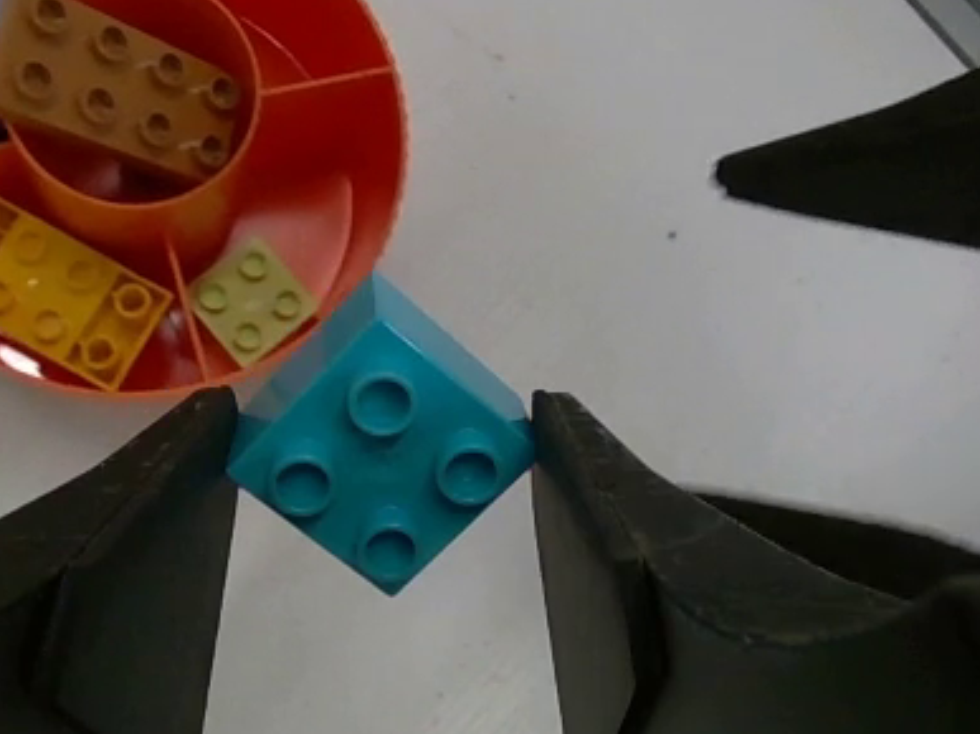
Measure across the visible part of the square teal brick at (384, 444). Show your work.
Actual size ≈ 3.4 cm
Edges: (289, 361), (470, 520)
Apparent size = √((470 − 289)² + (520 − 361)²) = 241 px
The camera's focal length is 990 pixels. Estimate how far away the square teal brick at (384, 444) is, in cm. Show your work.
Depth = focal length × actual size ÷ apparent size = 990 × 3.4 ÷ 241 = 14.0 cm
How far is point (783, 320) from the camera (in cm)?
41.3
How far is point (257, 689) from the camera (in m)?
0.335
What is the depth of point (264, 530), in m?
0.344
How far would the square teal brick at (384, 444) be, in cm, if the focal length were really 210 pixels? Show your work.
Depth = focal length × actual size ÷ apparent size = 210 × 3.4 ÷ 241 = 3.0 cm
